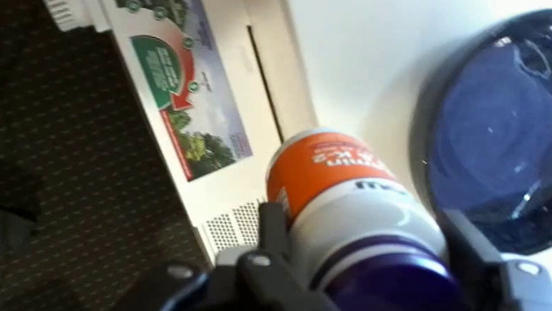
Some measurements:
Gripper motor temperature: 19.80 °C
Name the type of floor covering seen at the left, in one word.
Carpet
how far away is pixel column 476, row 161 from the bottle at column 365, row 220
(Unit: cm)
29.5 cm
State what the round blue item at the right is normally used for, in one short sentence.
It looks like a dish, which is normally used to hold food.
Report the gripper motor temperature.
19.80 °C
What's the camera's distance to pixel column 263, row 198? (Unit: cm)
57.6 cm
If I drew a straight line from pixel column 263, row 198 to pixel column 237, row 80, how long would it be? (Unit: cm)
13.7 cm
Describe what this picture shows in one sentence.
A black gripper holds an orange and white container with a purple end above a pale surface, with a dark blue dish to the right and a dark patterned carpet to the left.
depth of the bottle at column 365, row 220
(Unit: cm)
14.3 cm
